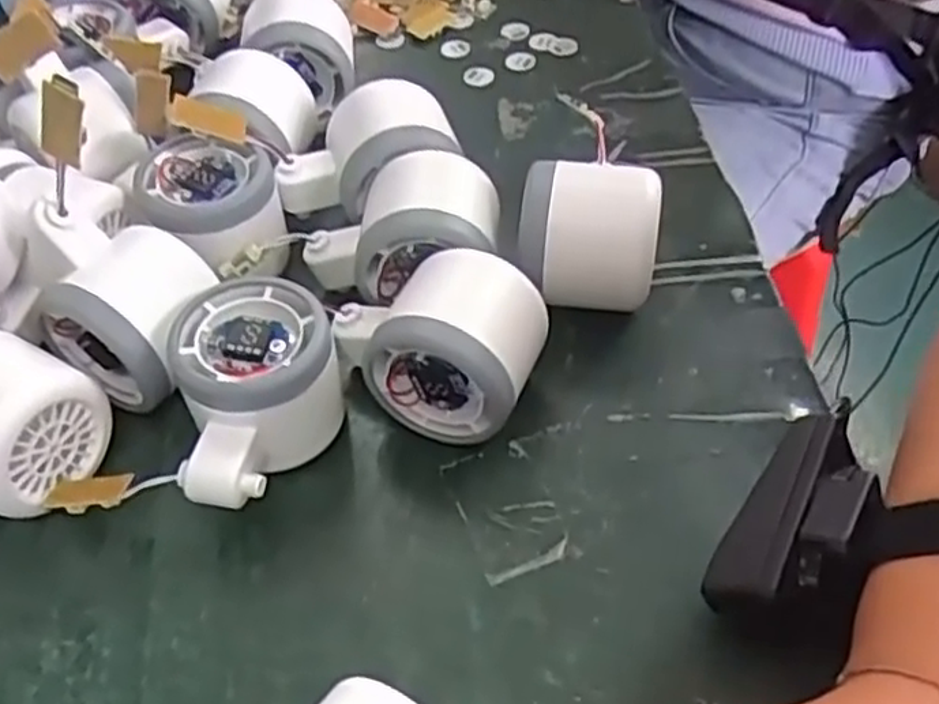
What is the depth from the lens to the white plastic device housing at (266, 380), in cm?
33.6
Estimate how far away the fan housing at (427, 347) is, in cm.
34.7
